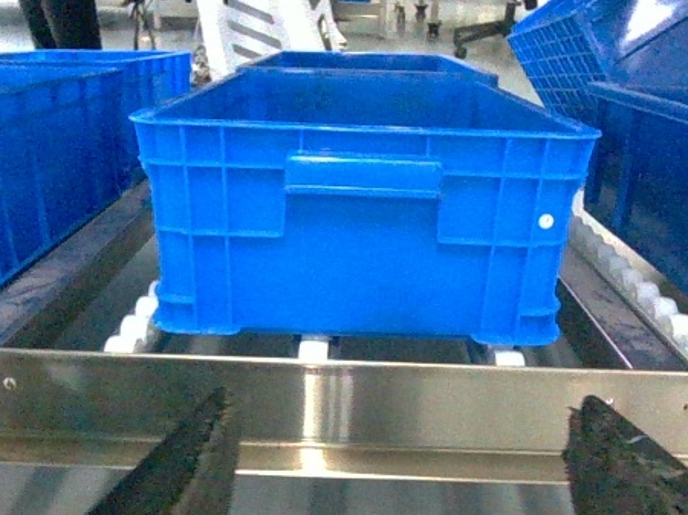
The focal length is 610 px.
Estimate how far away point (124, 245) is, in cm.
63.8
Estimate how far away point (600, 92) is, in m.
0.772
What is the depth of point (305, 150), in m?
0.403
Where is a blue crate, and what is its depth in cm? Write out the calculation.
Pixel: (355, 205)
Opposite edges: (150, 188), (571, 204)
Size in the image = sqrt((571 - 150)**2 + (204 - 188)**2) = 421 px
Actual size ~ 29.3 cm
Depth = focal length * actual size / size in the image = 610 * 29.3 / 421 = 42.5 cm
